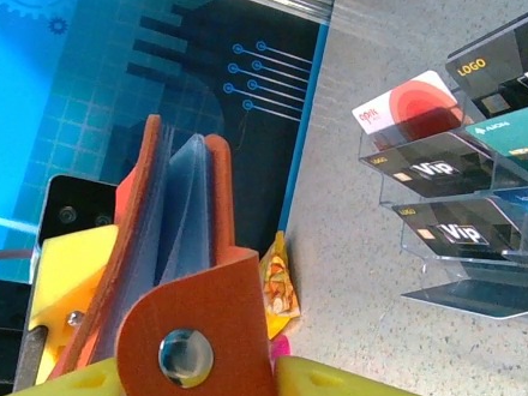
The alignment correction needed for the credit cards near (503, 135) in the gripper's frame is 0.132 metres right and 0.010 metres up.
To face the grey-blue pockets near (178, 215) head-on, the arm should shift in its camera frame up.
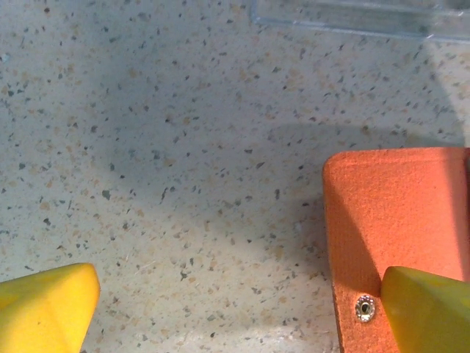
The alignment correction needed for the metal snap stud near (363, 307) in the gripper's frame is 0.043 metres right and 0.012 metres down.
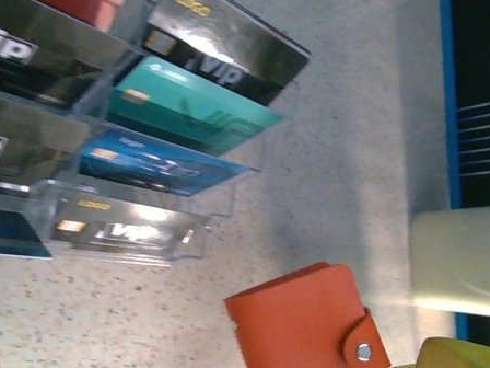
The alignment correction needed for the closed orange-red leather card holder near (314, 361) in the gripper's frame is 0.062 metres right and 0.115 metres down.
